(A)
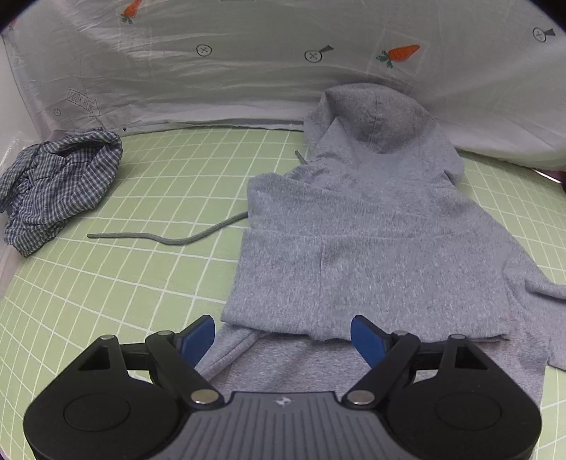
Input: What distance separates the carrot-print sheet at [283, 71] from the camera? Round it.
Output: 37 centimeters
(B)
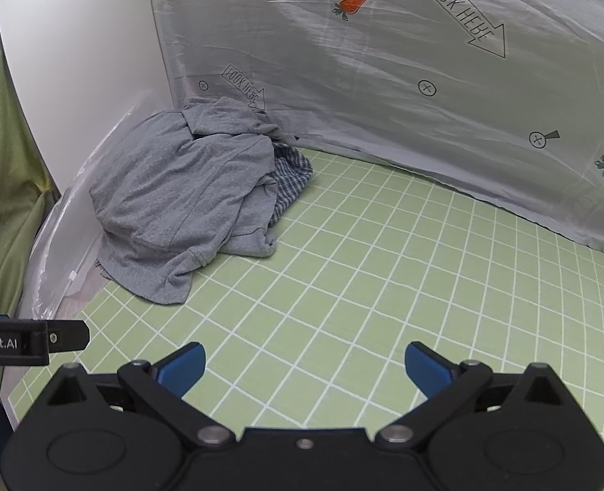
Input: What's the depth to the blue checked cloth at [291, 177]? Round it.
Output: 48 centimeters
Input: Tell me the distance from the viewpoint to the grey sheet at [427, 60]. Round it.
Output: 39 centimeters
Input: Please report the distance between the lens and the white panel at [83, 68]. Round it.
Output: 45 centimeters
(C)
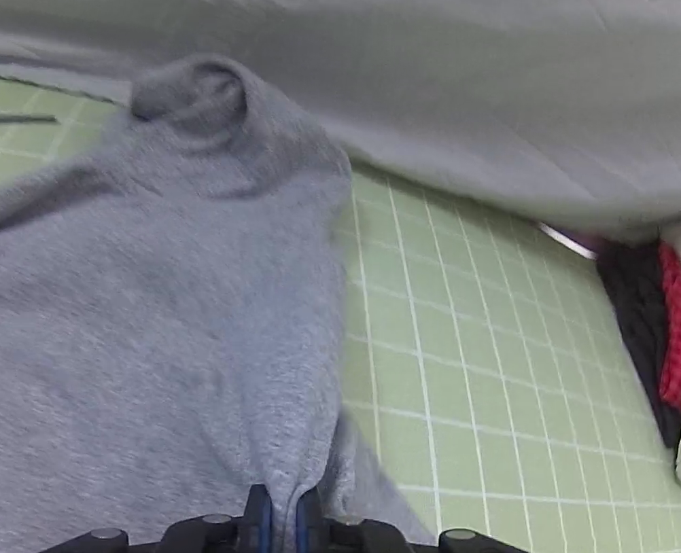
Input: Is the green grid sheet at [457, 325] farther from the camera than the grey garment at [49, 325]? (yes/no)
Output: Yes
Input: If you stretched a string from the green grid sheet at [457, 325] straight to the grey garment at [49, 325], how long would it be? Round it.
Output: 27 centimeters
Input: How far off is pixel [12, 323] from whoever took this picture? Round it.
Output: 19 centimeters
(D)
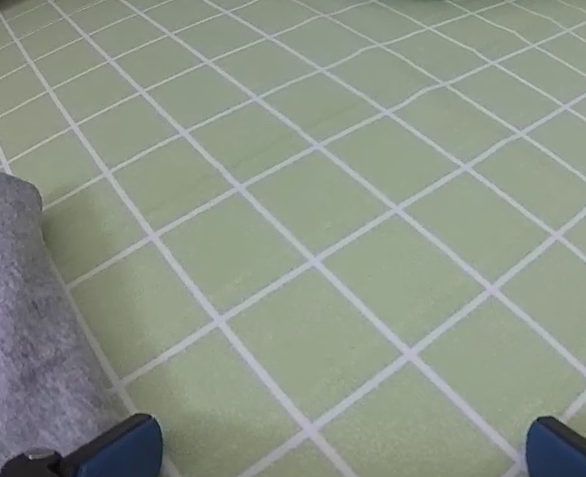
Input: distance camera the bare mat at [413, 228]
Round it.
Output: 20 centimeters
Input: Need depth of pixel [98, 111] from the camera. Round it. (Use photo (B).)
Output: 51 centimeters
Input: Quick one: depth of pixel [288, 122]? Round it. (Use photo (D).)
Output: 24 centimeters
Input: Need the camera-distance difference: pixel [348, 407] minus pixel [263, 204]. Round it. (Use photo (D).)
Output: -6 centimeters
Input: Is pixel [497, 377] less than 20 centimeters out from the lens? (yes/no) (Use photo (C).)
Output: No
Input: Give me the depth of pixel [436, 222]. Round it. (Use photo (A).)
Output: 26 centimeters
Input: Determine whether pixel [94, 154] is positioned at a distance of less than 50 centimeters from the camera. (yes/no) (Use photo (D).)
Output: Yes
